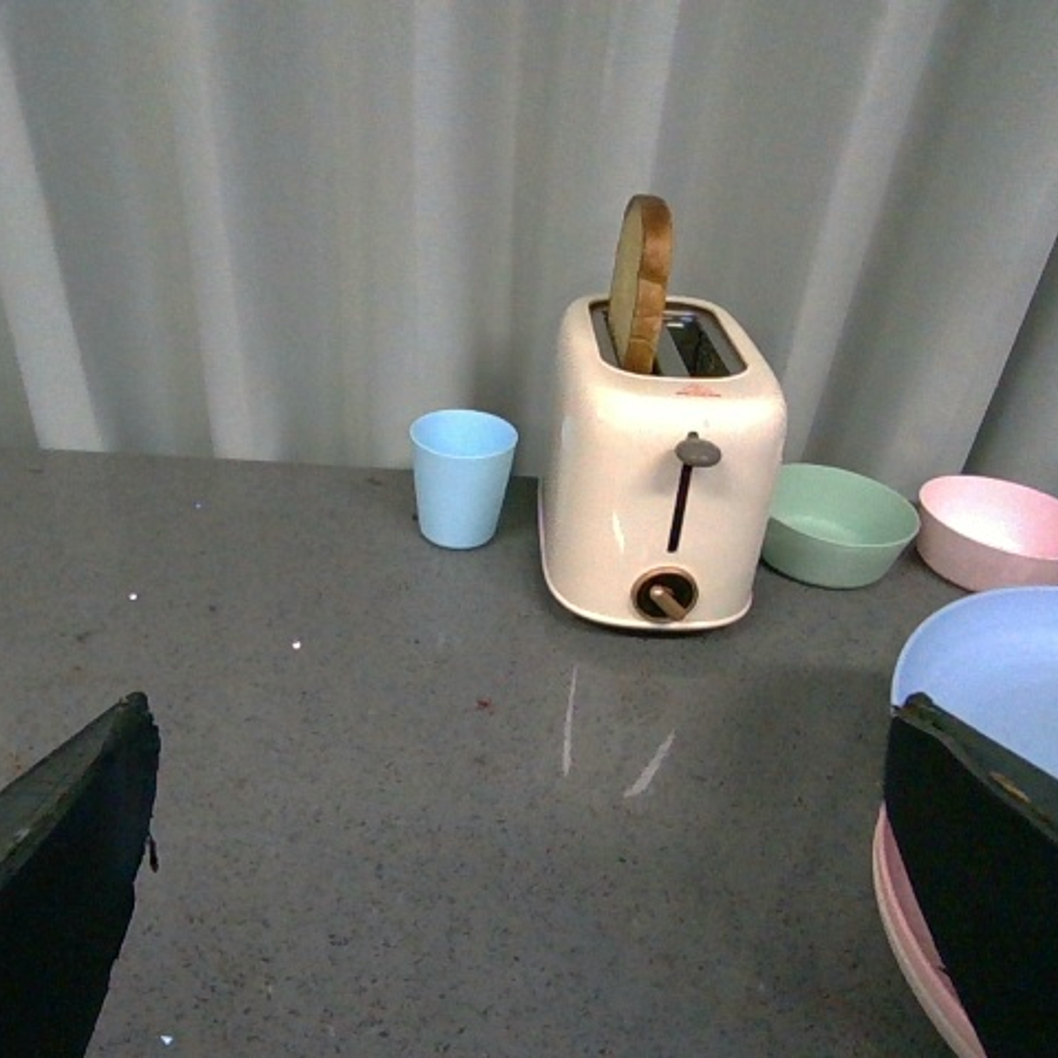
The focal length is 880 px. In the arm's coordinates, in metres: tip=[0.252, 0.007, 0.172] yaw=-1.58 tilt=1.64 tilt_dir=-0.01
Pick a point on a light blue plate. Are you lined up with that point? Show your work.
Light blue plate: at (1039, 666)
Where the gripper would land if lowered vertically: below the image
Error right in the image ≈ 0.279 m
Error up in the image ≈ 0.260 m
Image right, in the arm's axes = (cos(yaw), sin(yaw)) = (cos(-1.58), sin(-1.58)) = (-0.009, -1.000)
Image up, in the arm's axes = (-sin(yaw), cos(yaw)) = (1.000, -0.009)
Move = error right · image right + error up · image up = 0.279 · (-0.009, -1.000) + 0.260 · (1.000, -0.009) = (0.257, -0.281) m
Target = tip + move = (0.252, 0.007) + (0.257, -0.281) = (0.509, -0.274) m
Length of the move = √(0.257² + (-0.281)²) = 0.381 m
Lined up (within 0.02 m)? 0.381 ≥ 0.02, so no
